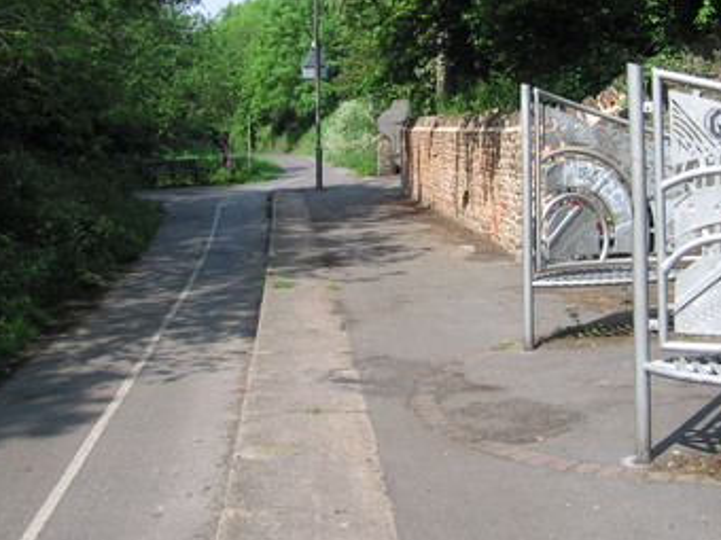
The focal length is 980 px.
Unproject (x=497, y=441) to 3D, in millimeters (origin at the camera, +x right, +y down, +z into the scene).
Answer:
(848, 1051, 6120)

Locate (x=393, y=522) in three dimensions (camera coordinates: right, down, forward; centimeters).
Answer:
(17, 123, 495)

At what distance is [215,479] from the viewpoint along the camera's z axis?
6319 millimetres

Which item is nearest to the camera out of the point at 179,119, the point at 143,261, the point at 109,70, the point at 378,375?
the point at 378,375

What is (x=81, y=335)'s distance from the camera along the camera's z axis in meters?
11.8

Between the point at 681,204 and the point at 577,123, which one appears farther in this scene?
the point at 577,123

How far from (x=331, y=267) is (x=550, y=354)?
713cm

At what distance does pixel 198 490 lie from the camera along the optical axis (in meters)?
6.15

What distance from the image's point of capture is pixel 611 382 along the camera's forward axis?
23.8ft

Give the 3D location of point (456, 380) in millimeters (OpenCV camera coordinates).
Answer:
(767, 862, 7817)

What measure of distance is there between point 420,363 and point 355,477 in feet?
9.81

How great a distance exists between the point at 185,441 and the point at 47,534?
166 cm

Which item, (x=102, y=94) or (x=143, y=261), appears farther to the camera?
(x=102, y=94)

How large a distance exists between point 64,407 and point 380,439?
330 cm

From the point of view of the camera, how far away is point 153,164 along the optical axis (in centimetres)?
4108

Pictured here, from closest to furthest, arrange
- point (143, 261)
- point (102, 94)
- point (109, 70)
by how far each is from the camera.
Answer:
point (109, 70) → point (143, 261) → point (102, 94)

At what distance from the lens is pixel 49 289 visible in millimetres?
13718

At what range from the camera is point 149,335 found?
11455 millimetres

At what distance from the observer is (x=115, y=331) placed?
11.9 m

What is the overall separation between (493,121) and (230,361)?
802 cm

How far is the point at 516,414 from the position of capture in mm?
6674

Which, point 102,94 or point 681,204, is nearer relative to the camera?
point 681,204

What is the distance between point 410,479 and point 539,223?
358cm
